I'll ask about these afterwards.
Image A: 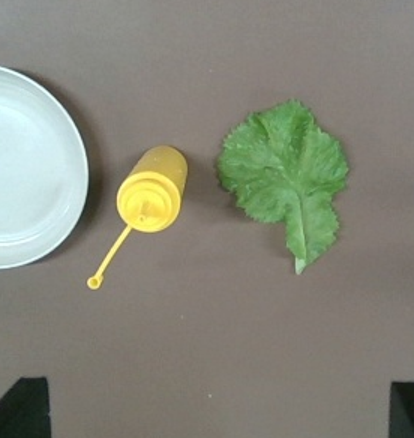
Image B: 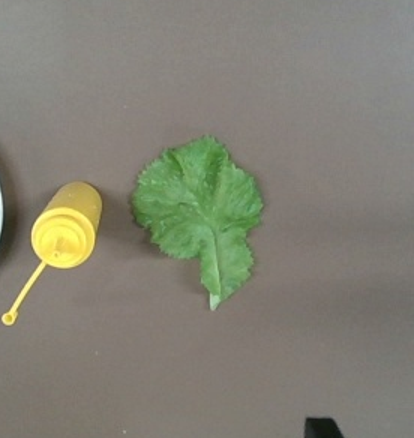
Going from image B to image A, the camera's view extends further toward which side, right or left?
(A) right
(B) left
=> (B)
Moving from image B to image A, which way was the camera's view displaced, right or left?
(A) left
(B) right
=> (A)
